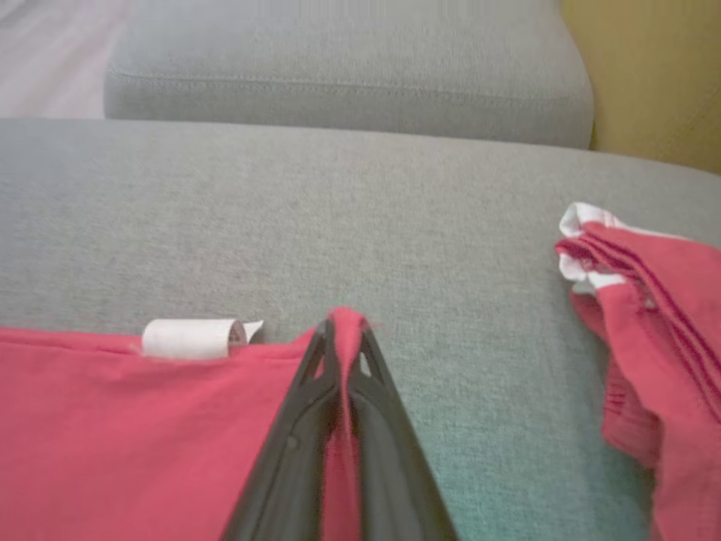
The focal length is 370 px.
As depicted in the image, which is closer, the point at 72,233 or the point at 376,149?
the point at 72,233

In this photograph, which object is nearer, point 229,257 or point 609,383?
point 609,383

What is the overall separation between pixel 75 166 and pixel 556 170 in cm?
30.9

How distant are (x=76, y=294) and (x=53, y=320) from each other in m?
0.01

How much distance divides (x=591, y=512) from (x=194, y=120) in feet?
1.44

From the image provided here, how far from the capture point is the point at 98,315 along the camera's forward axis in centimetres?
15.3

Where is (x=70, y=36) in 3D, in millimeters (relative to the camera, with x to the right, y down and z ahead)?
(-924, -751, 1144)

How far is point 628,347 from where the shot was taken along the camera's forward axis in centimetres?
12.7

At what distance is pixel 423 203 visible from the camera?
218 millimetres

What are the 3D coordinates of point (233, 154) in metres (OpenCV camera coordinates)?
(-0.082, -0.075, 0.240)

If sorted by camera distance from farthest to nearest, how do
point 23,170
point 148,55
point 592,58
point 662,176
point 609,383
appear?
point 592,58 → point 148,55 → point 662,176 → point 23,170 → point 609,383

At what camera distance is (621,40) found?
410 mm

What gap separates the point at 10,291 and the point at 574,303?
0.863 feet

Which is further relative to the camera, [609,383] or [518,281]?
[518,281]

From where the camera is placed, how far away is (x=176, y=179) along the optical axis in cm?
21.5

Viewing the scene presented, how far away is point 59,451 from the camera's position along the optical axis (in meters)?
0.11

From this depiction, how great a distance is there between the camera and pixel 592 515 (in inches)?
4.96

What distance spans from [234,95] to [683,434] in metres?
0.41

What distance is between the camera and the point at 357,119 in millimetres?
386

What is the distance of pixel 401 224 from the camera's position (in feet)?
0.67

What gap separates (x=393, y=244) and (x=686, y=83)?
1.125 feet

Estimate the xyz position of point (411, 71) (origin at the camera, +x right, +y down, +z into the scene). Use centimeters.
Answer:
(4.9, -19.4, 37.9)

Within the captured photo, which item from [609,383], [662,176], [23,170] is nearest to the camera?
[609,383]
